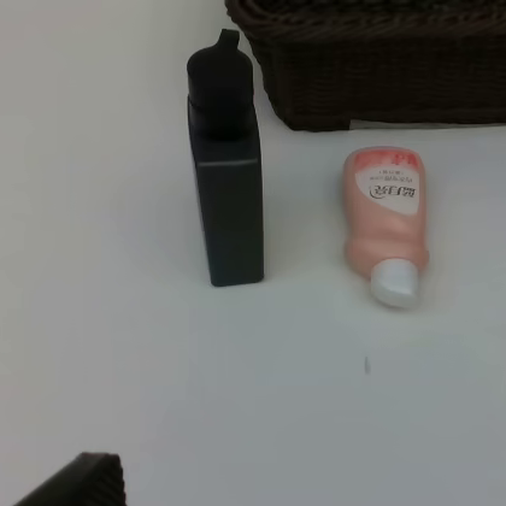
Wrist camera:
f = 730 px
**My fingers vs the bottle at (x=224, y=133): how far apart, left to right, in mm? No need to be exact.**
59 millimetres left, more or less.

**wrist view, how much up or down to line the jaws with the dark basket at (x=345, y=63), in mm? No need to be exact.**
Go 27 millimetres up.

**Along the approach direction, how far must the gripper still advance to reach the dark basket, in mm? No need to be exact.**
About 393 millimetres, forward only.

